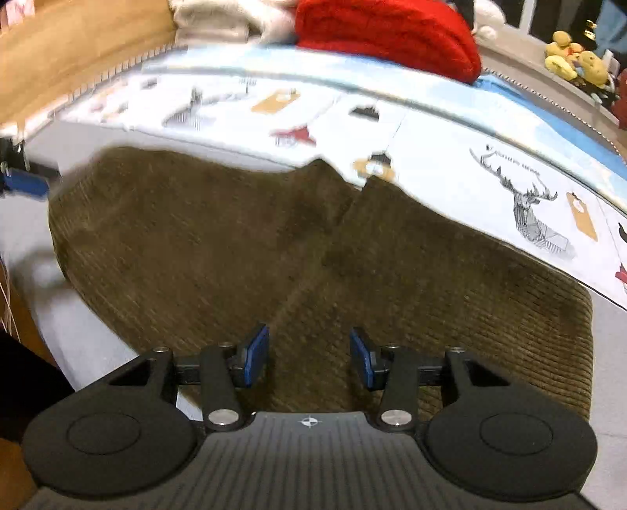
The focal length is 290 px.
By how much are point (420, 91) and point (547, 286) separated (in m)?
0.591

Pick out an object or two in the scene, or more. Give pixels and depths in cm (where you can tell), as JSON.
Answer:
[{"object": "red knit garment", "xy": [392, 35], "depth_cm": 63.6}, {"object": "wooden board", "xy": [78, 47]}, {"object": "white printed cloth", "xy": [450, 149], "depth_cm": 44.1}]

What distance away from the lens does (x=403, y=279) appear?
0.787 feet

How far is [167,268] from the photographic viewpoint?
25.4cm

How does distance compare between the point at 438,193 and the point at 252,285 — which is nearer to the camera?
the point at 252,285

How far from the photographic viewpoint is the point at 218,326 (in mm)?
224

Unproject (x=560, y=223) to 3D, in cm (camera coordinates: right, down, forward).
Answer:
(40.0, -6.7, 34.9)

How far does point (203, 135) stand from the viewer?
434mm

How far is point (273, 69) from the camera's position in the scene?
641 mm

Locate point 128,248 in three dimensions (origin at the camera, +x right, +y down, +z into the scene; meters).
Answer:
(-0.190, -0.017, 0.261)

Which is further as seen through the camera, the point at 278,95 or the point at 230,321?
the point at 278,95

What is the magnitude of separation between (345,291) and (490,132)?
1.775 ft

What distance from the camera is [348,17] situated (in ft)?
2.079

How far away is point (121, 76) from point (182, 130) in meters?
0.724

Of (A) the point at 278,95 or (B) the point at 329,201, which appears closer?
(B) the point at 329,201

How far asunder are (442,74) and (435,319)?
799 mm

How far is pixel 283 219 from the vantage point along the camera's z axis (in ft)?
0.964

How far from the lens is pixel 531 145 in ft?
1.627
